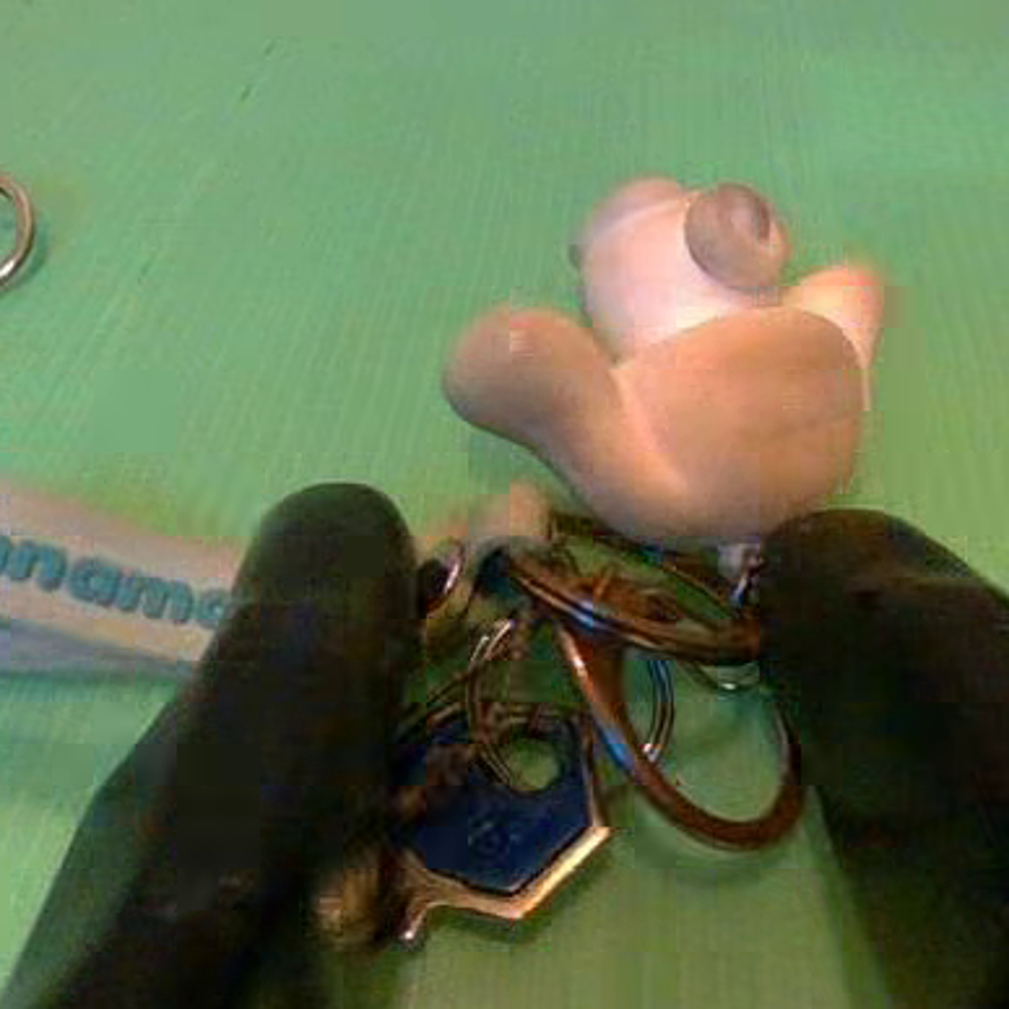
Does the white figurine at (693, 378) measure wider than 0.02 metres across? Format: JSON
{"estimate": true}
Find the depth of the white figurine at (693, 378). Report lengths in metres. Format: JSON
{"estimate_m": 0.092}
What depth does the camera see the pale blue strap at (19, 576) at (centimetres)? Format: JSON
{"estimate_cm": 9.7}
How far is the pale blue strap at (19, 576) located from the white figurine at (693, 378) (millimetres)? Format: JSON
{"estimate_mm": 64}
